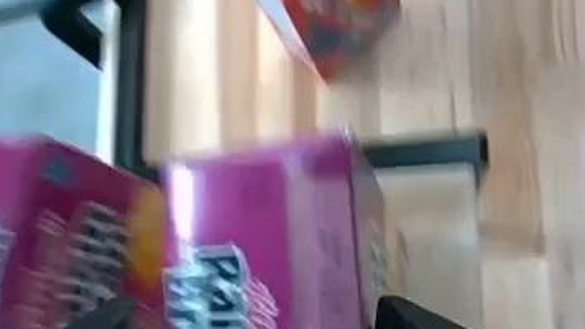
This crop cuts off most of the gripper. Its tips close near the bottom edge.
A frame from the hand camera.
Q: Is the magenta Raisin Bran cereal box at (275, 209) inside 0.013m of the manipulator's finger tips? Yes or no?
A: no
